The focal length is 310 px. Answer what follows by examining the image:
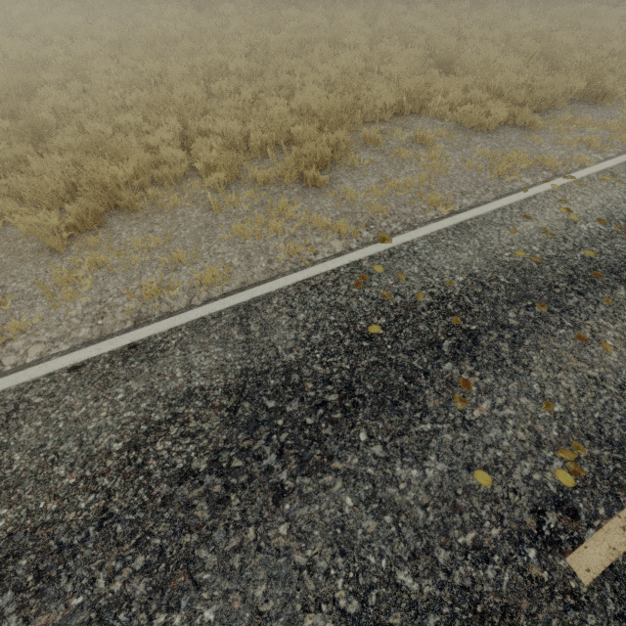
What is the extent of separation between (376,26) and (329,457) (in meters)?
14.0

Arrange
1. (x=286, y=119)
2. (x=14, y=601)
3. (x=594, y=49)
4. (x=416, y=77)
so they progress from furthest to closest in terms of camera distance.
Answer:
(x=594, y=49) → (x=416, y=77) → (x=286, y=119) → (x=14, y=601)

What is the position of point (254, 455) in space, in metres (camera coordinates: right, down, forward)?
(-0.51, 1.25, 2.75)

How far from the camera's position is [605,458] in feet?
8.98

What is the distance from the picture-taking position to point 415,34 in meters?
10.6

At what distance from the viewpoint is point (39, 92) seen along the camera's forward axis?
24.2 feet

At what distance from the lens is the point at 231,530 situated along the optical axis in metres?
2.41

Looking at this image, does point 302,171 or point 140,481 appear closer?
point 140,481

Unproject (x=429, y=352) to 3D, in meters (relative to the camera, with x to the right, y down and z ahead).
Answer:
(1.26, 0.43, 3.38)

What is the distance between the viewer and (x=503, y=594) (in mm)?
2201

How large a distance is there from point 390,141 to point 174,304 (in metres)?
5.59

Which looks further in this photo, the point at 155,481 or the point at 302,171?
the point at 302,171

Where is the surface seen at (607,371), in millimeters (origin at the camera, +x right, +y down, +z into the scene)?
(3047, 601, 3234)

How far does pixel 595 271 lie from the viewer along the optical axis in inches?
161

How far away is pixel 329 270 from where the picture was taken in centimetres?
419

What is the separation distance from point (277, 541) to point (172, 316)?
2601 mm

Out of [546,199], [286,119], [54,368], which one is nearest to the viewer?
[54,368]

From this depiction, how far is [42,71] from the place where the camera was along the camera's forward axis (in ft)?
26.8

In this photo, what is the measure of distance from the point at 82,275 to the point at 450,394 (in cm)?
487

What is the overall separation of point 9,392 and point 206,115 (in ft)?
21.0

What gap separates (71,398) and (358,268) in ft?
11.5

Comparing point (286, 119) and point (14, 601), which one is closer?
point (14, 601)

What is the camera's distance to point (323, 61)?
905 centimetres
